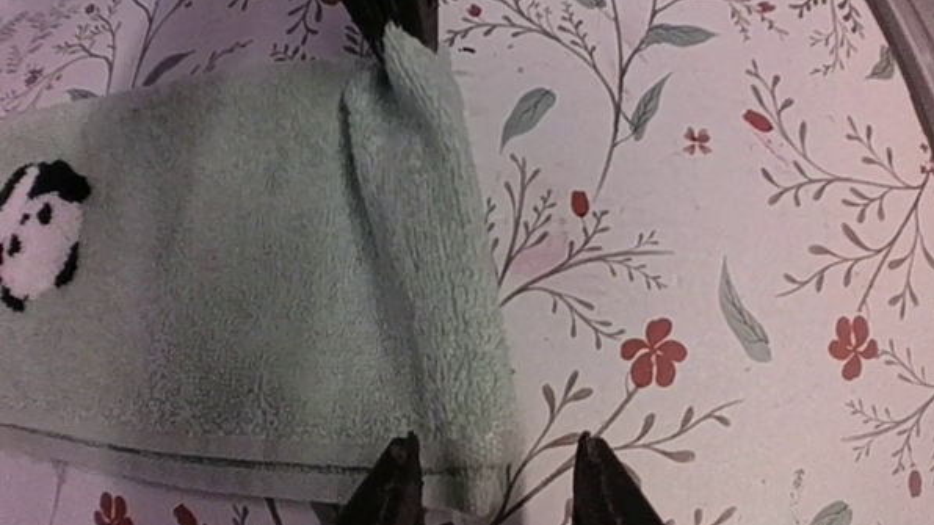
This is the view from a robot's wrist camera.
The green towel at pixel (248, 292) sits 8 centimetres from the gripper's fingertips.
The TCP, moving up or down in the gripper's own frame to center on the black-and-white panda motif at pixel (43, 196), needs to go 2 centimetres up.
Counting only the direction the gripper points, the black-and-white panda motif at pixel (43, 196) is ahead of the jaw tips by 7 centimetres.
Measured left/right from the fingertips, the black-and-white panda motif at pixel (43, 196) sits 16 centimetres left.
